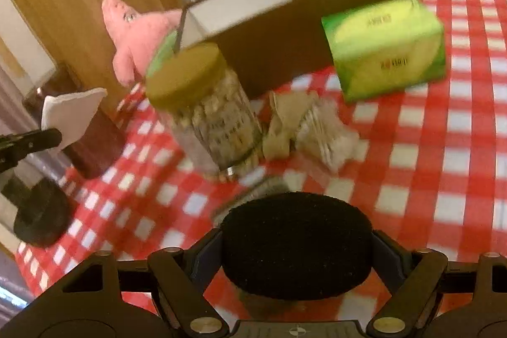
Operator: Jaw opening for the round black sponge seen at (294, 245)? I need it in inches. Format: JSON
Robot: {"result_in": 2.5}
Operator: Estimate the distance that separates the box seen at (386, 45) and the round black sponge seen at (294, 245). I need it in inches. Format: JSON
Robot: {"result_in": 10.4}
Operator: How much distance separates the camera from the round black sponge seen at (294, 245)? I need it in inches. Format: JSON
Robot: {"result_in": 5.0}
